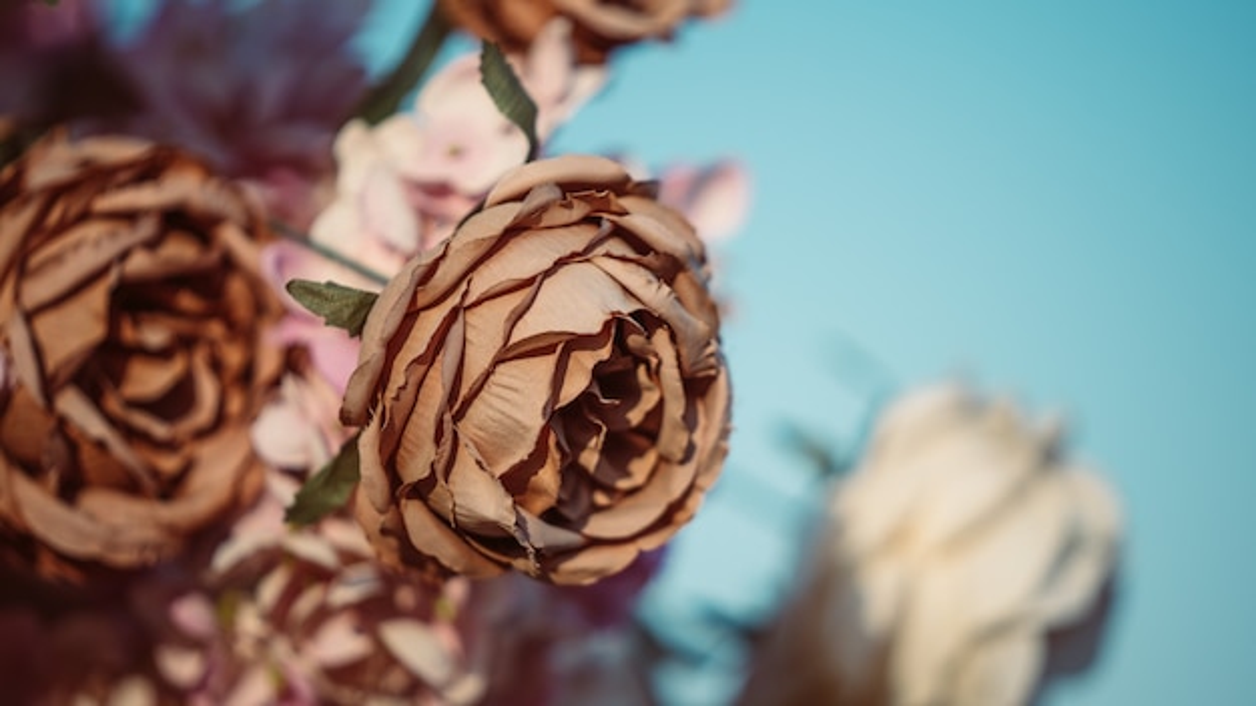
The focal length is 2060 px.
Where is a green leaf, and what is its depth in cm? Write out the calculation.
Position in the image: (508, 93)
Endpoints: (484, 43), (538, 153)
Size in pixels = √((538 − 484)² + (153 − 43)²) = 123 px
Physical size ≈ 2.2 cm
Depth = focal length × physical size ÷ size in pixels = 2060 × 2.2 ÷ 123 = 36.8 cm
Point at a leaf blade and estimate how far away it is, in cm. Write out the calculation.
Position in the image: (334, 303)
Endpoints: (285, 285), (368, 313)
Size in pixels = √((368 − 285)² + (313 − 285)²) = 88 px
Physical size ≈ 1.4 cm
Depth = focal length × physical size ÷ size in pixels = 2060 × 1.4 ÷ 88 = 32.8 cm
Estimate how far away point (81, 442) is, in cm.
39.6
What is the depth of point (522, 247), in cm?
33.3
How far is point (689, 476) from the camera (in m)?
0.353
